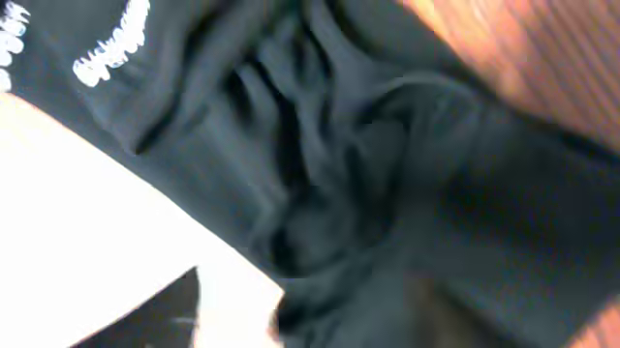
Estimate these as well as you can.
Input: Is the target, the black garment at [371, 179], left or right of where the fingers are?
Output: Right
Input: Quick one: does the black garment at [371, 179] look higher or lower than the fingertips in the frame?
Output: Higher
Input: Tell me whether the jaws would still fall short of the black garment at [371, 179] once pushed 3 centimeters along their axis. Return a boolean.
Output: True
